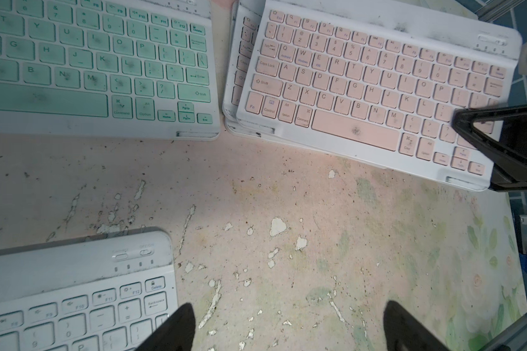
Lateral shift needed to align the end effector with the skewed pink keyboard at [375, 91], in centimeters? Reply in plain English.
In the left-right direction, the skewed pink keyboard at [375, 91] is displaced from the claw by 8.2 cm to the right.

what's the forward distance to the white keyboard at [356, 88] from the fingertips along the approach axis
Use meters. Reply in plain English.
The forward offset of the white keyboard at [356, 88] from the gripper's fingertips along the approach axis is 0.162 m.

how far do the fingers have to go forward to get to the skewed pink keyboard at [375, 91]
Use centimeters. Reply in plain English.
In the gripper's forward direction, the gap from the tips to the skewed pink keyboard at [375, 91] measures 16.0 cm.

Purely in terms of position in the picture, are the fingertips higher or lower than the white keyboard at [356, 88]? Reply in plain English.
In the picture, the fingertips appear lower than the white keyboard at [356, 88].

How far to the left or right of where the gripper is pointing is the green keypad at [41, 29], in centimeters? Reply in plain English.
The off-center distance of the green keypad at [41, 29] from the gripper centerline is 19.3 cm to the left.

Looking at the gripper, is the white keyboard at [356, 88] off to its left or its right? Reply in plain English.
For alignment with the white keyboard at [356, 88], the direction of travel is right.

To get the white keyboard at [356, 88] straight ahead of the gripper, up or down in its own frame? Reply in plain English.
In the gripper's frame, pointing straight at the white keyboard at [356, 88] requires the gripper to move up.

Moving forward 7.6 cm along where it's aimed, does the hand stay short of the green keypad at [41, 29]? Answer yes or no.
yes

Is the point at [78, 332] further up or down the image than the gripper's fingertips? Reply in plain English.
The point at [78, 332] is further down in the image.

